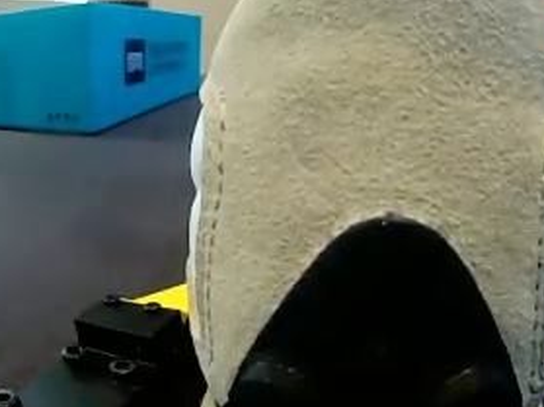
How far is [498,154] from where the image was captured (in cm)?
4.9

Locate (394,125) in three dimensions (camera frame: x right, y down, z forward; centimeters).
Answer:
(1.6, -1.0, 5.2)

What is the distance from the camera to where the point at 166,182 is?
0.30m

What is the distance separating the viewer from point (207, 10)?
244.2cm

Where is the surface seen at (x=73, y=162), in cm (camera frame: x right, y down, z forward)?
(-17.9, -2.7, 33.6)

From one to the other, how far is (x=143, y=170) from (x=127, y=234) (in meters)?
0.11

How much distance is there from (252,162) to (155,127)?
0.43 metres

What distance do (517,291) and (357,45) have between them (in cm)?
4.2

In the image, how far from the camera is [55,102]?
41.7cm

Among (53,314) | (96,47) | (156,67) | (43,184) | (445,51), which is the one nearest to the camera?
(445,51)

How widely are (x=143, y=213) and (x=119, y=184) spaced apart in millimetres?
58

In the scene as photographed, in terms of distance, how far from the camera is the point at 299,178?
0.186 ft

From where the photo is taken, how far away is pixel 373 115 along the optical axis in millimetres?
53

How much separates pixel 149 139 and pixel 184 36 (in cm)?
29.7

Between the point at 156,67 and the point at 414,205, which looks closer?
the point at 414,205

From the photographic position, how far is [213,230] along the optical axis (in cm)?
6.3

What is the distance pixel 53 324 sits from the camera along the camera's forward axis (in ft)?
0.48

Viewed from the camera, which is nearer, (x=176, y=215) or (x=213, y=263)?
(x=213, y=263)

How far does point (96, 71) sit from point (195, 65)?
1.062ft

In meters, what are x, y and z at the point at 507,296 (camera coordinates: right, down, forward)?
(0.032, 0.015, 0.051)

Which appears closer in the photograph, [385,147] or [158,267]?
[385,147]

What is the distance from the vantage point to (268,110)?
0.06m

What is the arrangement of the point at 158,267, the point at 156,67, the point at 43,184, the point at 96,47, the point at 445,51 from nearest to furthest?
the point at 445,51
the point at 158,267
the point at 43,184
the point at 96,47
the point at 156,67
